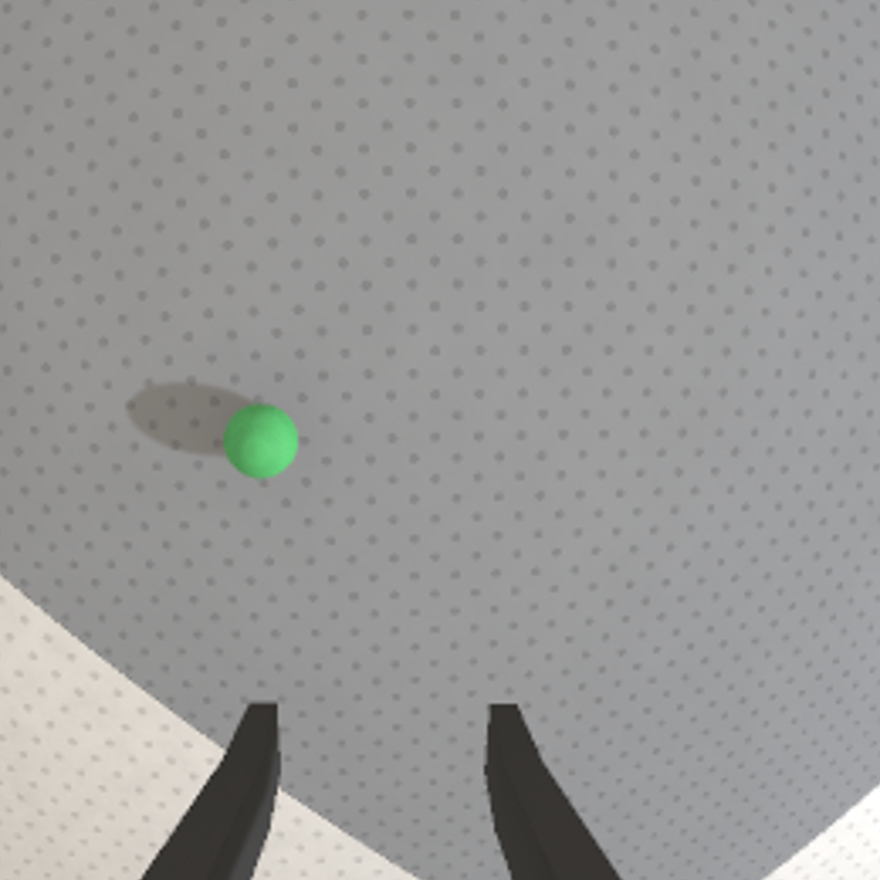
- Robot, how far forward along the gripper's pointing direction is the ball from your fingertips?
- 286 mm.
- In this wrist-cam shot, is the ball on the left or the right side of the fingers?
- Left.
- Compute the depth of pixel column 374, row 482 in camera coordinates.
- 501 mm.
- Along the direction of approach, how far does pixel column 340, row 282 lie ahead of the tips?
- 325 mm.
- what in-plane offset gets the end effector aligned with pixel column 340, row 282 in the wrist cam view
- 26 mm left; 83 mm up.
